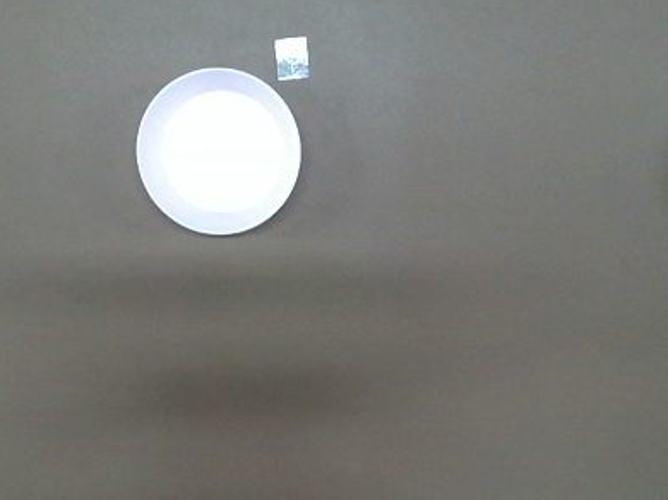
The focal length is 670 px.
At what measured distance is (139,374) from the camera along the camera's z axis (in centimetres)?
55.0

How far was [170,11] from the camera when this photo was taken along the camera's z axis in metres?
0.507

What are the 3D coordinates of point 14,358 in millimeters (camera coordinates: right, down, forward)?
(-273, 92, 536)

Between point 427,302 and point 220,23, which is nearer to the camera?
point 220,23

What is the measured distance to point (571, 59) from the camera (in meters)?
0.544

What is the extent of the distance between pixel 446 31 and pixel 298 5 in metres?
0.114

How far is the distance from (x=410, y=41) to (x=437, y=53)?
0.023 meters

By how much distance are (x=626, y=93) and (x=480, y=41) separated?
123mm

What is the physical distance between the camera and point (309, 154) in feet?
1.757

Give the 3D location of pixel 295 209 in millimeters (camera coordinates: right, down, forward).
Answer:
(-32, -32, 542)

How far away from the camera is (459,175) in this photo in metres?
0.551

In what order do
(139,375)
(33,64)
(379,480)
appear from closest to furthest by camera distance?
(33,64), (139,375), (379,480)

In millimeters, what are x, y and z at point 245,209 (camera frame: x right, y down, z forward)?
(-71, -32, 531)

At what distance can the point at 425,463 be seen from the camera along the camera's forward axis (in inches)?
23.13

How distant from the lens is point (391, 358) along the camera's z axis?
0.570m

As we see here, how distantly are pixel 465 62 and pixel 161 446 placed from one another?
40.3 cm

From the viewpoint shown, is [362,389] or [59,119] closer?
[59,119]

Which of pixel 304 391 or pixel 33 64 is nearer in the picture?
pixel 33 64

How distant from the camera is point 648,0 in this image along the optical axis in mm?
543

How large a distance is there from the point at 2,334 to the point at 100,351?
0.275ft

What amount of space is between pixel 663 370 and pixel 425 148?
0.941 ft

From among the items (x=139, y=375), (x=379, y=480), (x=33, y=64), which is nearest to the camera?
(x=33, y=64)

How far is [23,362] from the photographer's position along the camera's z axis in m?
0.537
